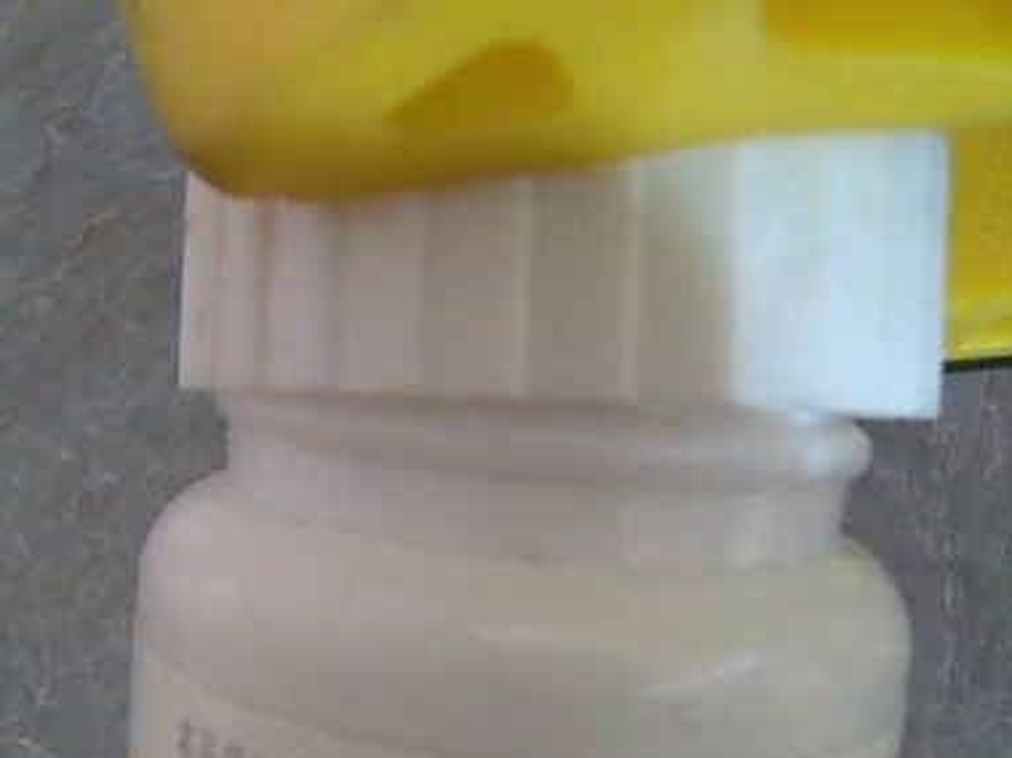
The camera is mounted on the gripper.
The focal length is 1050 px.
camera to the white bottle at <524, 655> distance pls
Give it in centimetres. 5 centimetres or so.
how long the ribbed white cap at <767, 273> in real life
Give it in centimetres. 4 centimetres.
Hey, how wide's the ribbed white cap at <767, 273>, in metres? About 0.01 metres, judging by the image.
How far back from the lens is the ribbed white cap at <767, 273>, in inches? That's 2 inches.
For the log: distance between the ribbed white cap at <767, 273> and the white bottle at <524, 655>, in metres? They're about 0.02 metres apart.
